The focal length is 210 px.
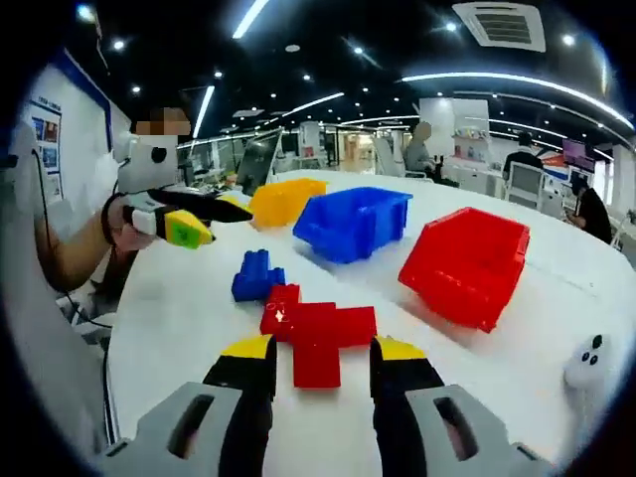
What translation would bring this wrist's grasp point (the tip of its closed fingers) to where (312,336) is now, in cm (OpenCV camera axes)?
(-1.9, 1.7, 1.8)

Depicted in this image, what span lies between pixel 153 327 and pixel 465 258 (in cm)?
42.0

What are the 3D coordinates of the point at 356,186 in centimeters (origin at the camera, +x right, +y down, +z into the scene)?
(13.9, -22.4, 84.9)

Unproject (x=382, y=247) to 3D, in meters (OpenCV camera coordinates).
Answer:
(0.094, 0.013, 0.326)

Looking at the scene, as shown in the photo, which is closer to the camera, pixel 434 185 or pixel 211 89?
pixel 434 185

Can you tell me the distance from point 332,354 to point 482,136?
13.431ft

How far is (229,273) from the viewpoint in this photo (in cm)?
27.8

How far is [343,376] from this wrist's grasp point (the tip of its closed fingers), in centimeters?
4.9

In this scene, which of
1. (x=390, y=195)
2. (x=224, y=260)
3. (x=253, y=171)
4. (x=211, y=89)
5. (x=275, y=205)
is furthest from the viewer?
(x=211, y=89)

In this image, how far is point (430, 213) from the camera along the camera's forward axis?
48.3 centimetres

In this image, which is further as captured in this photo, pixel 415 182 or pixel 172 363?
pixel 415 182

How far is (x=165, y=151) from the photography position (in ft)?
0.575

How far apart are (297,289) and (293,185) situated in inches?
15.12

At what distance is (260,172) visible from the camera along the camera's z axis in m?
0.668

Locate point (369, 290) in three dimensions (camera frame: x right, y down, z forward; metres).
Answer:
(0.053, 0.058, 0.233)

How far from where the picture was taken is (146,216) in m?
0.137

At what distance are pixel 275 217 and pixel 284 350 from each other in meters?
0.316

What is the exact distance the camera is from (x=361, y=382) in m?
0.129

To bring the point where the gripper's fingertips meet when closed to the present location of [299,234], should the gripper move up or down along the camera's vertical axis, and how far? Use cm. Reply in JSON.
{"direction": "up", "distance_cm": 6.5}

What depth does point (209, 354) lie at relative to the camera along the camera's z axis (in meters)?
0.150

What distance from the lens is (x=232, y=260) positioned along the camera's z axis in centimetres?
31.3

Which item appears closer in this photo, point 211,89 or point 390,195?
point 390,195

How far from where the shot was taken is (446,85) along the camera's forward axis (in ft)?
9.816

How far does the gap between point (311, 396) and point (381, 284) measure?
0.155 meters

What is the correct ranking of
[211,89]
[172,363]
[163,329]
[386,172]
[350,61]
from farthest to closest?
[211,89] > [350,61] > [386,172] > [163,329] > [172,363]

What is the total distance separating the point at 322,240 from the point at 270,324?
0.145 meters

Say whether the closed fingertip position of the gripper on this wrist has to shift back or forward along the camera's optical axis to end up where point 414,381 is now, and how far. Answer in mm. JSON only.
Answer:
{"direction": "back", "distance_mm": 69}
